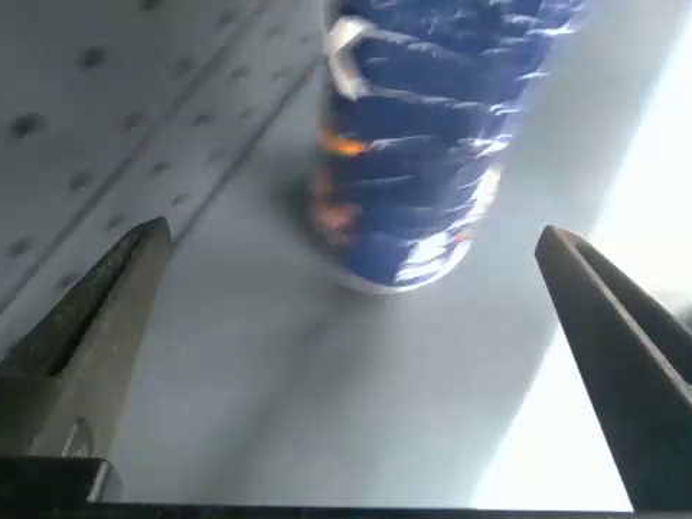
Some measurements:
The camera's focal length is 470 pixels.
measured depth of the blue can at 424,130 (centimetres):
12.9
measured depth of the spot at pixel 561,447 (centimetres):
17.5
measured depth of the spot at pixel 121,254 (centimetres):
10.3
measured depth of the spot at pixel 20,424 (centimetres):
6.6
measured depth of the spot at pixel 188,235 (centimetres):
19.9
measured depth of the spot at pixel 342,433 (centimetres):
17.3
